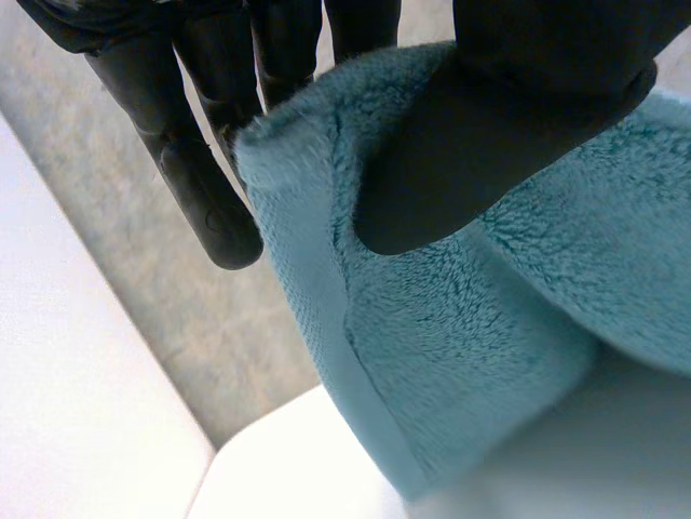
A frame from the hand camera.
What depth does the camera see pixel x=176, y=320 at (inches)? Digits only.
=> 22.0
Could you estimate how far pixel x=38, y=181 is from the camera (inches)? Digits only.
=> 20.0
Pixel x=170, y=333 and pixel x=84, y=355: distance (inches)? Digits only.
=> 5.1
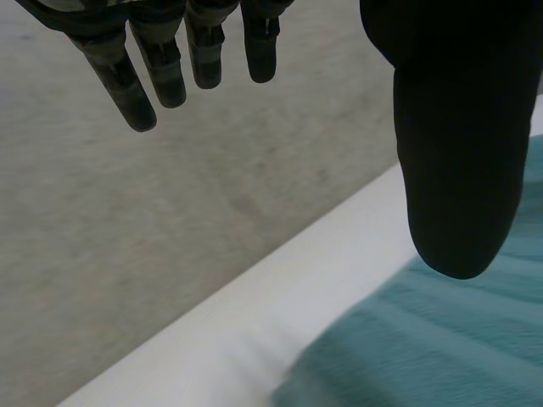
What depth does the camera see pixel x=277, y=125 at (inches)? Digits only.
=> 25.6
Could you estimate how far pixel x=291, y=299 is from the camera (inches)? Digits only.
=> 17.3
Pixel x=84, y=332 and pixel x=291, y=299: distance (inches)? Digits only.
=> 12.8
